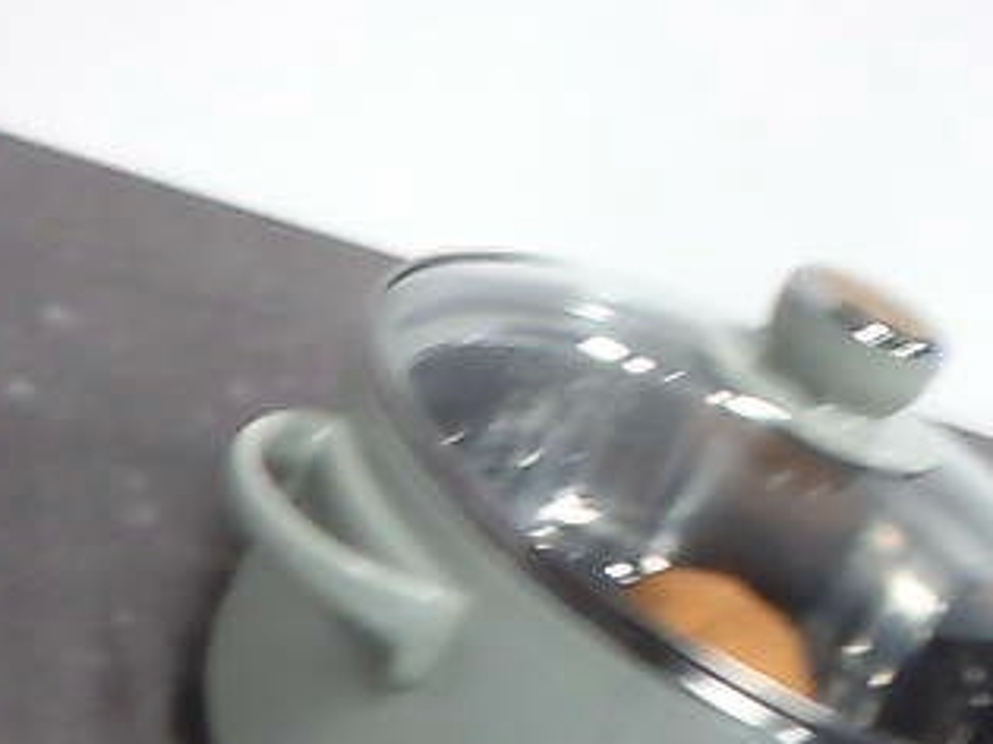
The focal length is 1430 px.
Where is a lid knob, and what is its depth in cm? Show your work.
Pixel: (849, 332)
Edge pixels: (773, 308), (928, 386)
Apparent span = √((928 - 773)² + (386 - 308)²) = 174 px
Physical span ≈ 4.2 cm
Depth = focal length · physical span / apparent span = 1430 · 4.2 / 174 = 34.5 cm
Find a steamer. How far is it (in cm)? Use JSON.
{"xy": [685, 714], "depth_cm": 28.6}
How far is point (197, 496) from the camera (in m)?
0.535
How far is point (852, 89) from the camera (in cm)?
87.9
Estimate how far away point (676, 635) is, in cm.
29.0
